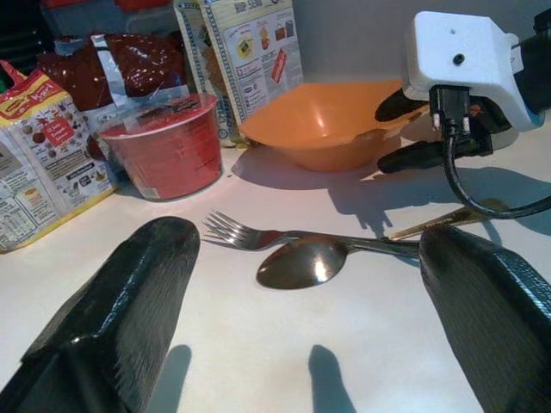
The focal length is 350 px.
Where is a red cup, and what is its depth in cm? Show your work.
Position in the image: (164, 142)
Opposite edges: (126, 170), (218, 131)
Size in pixels = sqrt((218 - 126)**2 + (170 - 131)**2) = 100 px
Physical size ~ 10.3 cm
Distance = focal length * physical size / size in pixels = 350 * 10.3 / 100 = 36.1 cm
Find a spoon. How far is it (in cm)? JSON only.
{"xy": [301, 262], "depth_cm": 24.7}
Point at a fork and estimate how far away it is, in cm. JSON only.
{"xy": [236, 232], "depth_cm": 29.2}
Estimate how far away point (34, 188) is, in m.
0.34
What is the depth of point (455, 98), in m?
0.19
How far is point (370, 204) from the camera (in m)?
0.30
